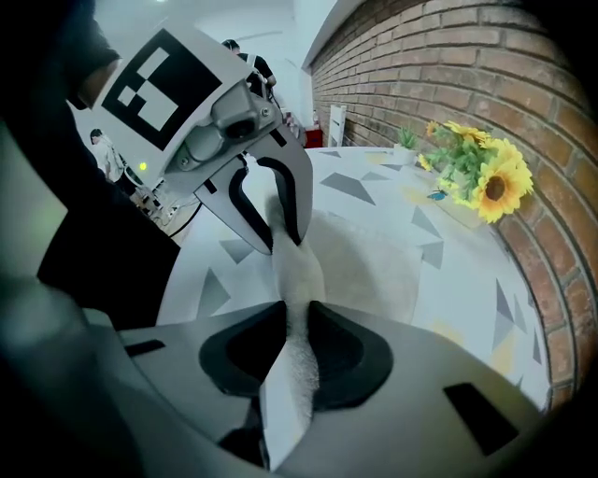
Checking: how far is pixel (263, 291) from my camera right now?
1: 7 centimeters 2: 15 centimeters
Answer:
2
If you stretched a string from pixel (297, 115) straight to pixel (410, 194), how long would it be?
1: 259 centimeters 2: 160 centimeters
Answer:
1
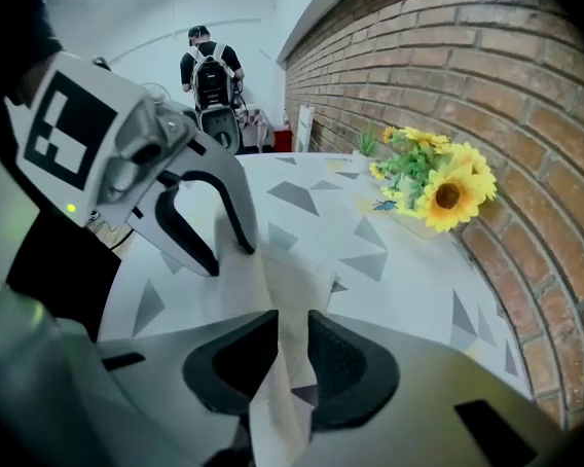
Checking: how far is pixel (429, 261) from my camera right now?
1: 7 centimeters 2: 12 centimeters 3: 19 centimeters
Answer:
3
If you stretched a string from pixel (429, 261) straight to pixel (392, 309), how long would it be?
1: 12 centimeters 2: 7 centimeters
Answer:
1
